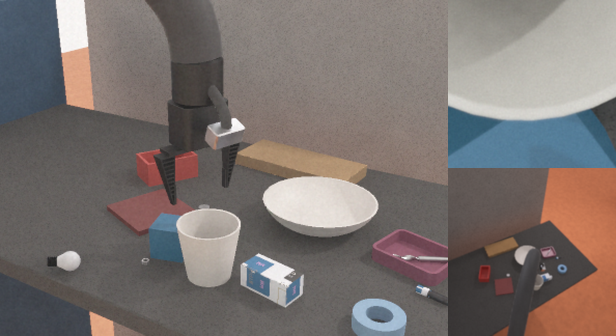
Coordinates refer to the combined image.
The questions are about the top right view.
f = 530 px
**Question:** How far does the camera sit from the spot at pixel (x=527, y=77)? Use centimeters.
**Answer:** 14 centimeters

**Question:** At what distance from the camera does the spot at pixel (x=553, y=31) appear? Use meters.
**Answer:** 0.16 meters

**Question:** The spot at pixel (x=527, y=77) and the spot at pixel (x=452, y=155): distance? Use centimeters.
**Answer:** 4 centimeters

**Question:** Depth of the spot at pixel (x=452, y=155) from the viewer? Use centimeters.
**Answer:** 17 centimeters

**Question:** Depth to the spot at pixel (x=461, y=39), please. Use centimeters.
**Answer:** 15 centimeters

